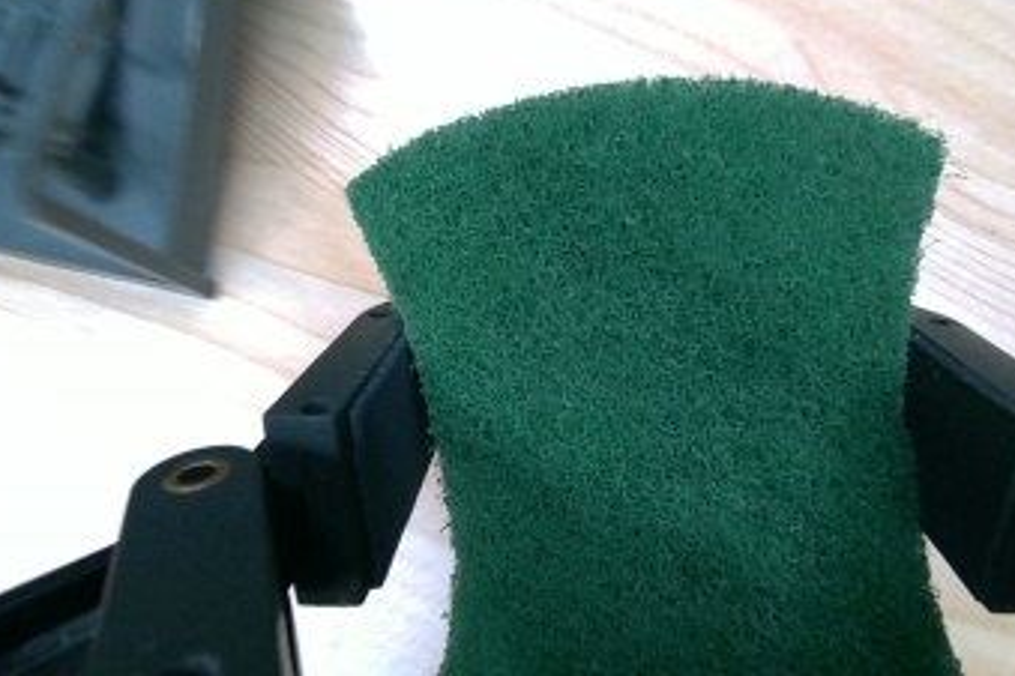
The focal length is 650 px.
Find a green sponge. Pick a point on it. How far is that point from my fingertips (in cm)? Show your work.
Where the fingertips would meet: at (646, 354), depth ≈ 11.2 cm
Green sponge: at (642, 234), depth ≈ 7.5 cm
Ahead = object depth - fingertip depth = 7.5 - 11.2 = -3.7 cm
Right of the fingertips ≈ -0.3 cm
Down from the fingertips ≈ -1.6 cm
Distance = √(ahead² + right² + down²) = √((-3.7)² + (-0.3)² + (-1.6)²) = 4.0 cm
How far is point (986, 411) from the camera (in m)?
0.072
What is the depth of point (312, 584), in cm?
7.1
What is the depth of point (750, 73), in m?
0.172
